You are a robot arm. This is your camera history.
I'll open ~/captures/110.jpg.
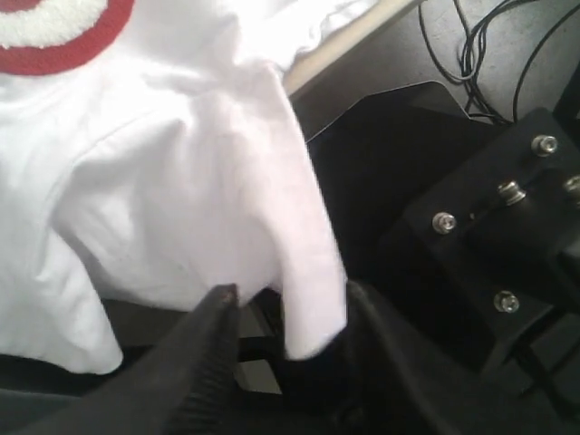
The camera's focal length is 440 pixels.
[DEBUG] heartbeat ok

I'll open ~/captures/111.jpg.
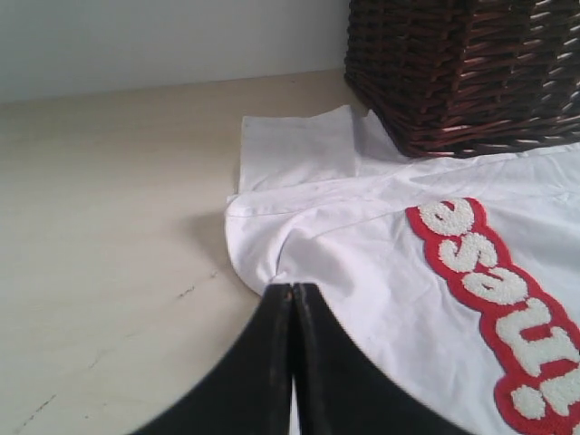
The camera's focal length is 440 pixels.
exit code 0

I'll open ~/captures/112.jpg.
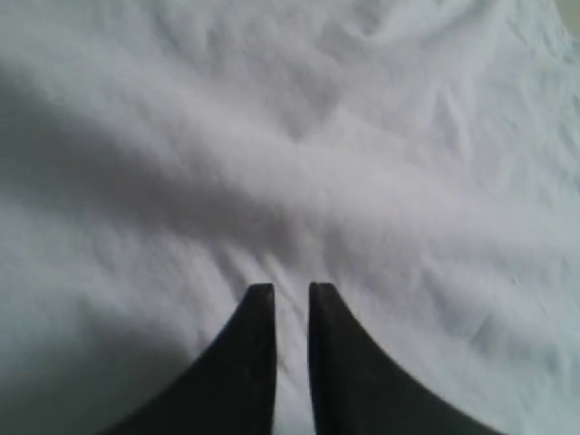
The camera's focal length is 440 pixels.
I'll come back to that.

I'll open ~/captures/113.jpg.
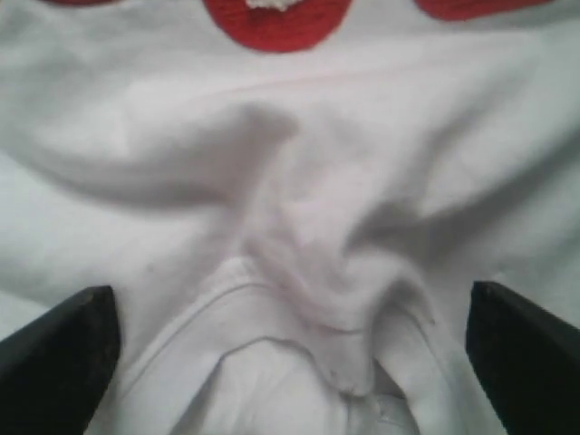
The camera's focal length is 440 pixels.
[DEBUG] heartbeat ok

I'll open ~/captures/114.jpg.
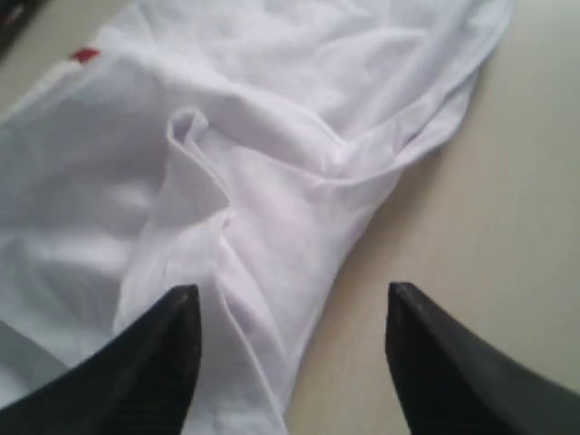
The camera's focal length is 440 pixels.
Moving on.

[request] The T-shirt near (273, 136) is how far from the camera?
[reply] 19.8 centimetres.
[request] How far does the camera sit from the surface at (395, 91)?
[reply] 22.7 centimetres.
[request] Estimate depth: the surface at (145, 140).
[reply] 19.2 centimetres.
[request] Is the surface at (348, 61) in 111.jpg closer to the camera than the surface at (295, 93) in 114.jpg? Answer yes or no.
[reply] No.
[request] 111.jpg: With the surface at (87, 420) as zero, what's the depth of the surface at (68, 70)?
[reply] 29.0 centimetres.
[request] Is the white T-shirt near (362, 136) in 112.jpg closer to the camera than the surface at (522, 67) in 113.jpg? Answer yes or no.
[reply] No.
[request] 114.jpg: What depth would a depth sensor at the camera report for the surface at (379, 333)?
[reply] 20.3 centimetres.
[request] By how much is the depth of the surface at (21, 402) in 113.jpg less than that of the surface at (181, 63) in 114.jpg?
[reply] 12.4 centimetres.
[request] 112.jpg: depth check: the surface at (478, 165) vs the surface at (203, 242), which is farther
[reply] The surface at (478, 165).
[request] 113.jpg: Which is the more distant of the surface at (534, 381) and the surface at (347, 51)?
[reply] The surface at (347, 51).
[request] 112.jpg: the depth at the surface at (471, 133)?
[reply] 22.1 centimetres.
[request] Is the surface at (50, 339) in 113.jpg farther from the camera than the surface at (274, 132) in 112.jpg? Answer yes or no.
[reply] No.
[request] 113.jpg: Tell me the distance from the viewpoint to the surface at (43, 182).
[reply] 11.9 centimetres.
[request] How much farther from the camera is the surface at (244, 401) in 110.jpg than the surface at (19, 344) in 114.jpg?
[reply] 8.4 centimetres.
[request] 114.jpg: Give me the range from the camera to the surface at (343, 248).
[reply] 19.2 centimetres.
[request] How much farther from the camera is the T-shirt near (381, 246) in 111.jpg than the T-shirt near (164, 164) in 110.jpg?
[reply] 16.9 centimetres.
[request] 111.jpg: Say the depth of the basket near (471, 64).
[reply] 39.8 centimetres.
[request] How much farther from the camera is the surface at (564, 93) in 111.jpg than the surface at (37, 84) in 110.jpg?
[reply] 24.6 centimetres.
